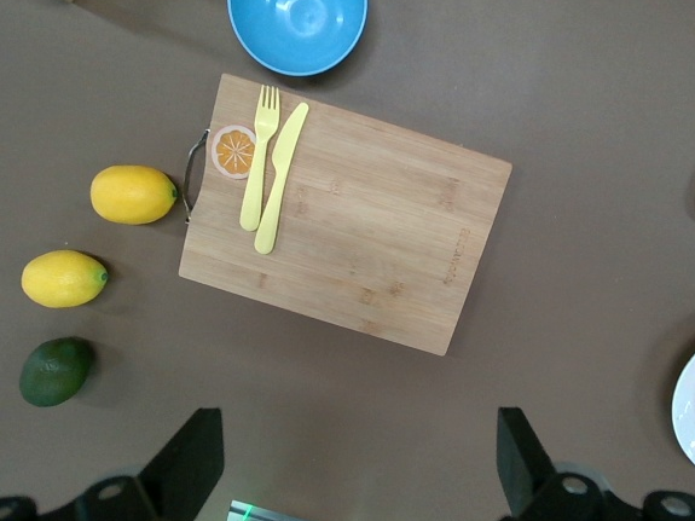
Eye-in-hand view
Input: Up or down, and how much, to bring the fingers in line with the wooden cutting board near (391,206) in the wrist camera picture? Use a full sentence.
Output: The up/down move of the end effector in its own frame that lines it up with the wooden cutting board near (391,206) is 2.7 in up.
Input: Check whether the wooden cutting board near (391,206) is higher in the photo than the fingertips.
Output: Yes.
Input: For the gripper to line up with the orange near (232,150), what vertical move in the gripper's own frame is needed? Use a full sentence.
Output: Viewed through the wrist-mounted camera, the orange near (232,150) is displaced vertically from the gripper's boresight by 5.1 in up.
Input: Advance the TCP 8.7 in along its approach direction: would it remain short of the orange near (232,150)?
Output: yes
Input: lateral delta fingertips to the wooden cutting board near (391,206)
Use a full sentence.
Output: To be in line with the wooden cutting board near (391,206), the fingertips should slide 0.4 in to the right.
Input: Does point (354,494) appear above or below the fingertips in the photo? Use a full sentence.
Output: In the photo, point (354,494) is below the fingertips.
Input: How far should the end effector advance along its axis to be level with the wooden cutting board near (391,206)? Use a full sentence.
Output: Only counting the approach direction, the wooden cutting board near (391,206) is forward of the fingertip plane by 14.4 in.
